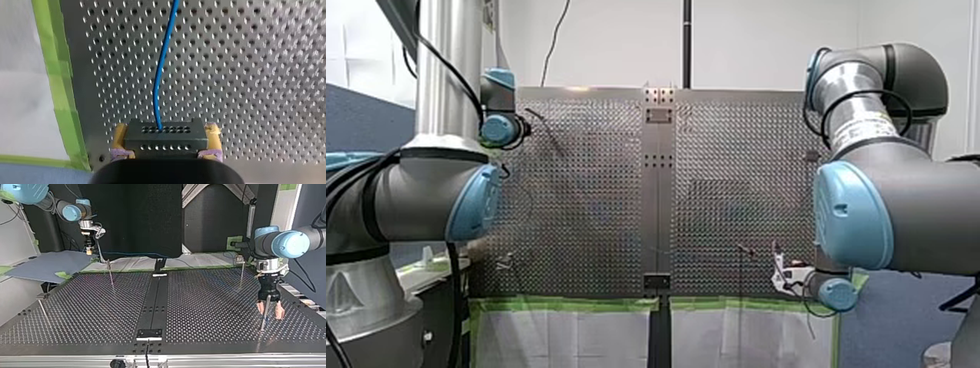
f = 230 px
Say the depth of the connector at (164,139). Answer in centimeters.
Approx. 10.9 cm
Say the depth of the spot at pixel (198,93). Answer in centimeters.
Approx. 36.7 cm
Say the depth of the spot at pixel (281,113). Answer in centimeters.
Approx. 36.9 cm
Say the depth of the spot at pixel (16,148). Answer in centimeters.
Approx. 47.7 cm
